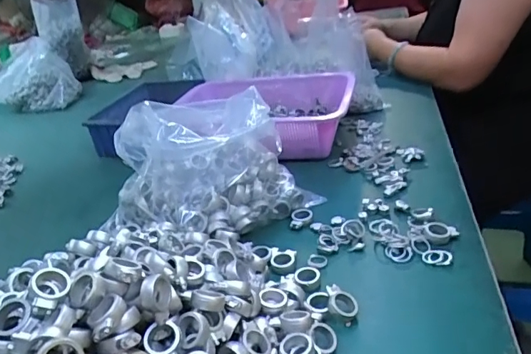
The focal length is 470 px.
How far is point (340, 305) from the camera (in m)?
0.417
